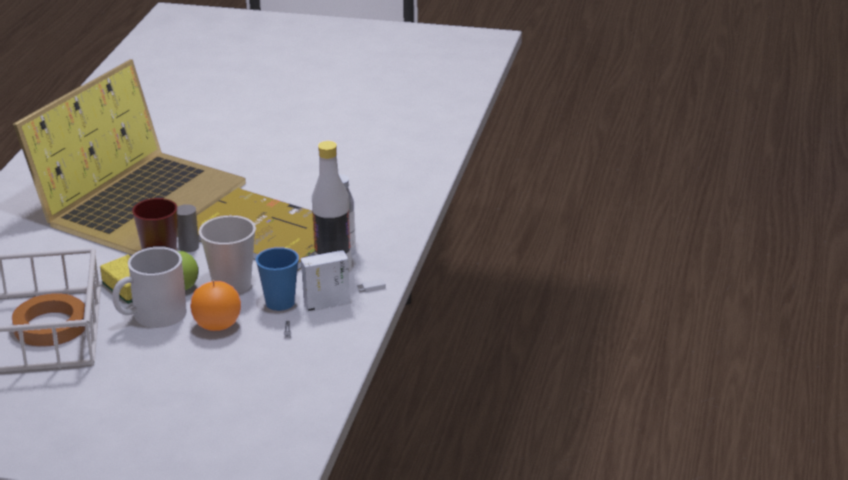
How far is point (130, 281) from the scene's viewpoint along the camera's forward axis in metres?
2.629

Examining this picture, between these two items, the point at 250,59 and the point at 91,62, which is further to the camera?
the point at 91,62

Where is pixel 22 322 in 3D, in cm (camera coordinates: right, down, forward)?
(-62.5, 12.9, 263.6)

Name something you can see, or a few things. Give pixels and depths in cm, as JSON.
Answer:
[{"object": "plug", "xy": [372, 285], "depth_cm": 274.2}, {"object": "cup", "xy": [278, 277], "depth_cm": 265.6}]

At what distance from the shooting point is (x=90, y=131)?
9.840 ft

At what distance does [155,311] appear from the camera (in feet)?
8.680

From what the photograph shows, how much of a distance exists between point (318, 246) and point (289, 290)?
0.112m

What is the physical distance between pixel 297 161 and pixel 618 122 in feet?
6.627

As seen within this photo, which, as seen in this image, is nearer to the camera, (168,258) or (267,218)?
(168,258)

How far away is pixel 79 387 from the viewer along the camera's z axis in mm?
2526

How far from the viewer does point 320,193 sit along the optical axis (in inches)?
106.67

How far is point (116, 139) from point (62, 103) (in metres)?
0.143

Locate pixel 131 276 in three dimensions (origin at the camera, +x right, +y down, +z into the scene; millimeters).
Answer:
(-455, 57, 2635)

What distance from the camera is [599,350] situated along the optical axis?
396.2 centimetres

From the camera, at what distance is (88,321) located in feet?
8.319

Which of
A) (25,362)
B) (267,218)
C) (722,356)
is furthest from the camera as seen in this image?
(722,356)

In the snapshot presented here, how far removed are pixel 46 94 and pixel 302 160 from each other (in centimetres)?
228.3

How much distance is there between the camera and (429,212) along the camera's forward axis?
296.2 cm
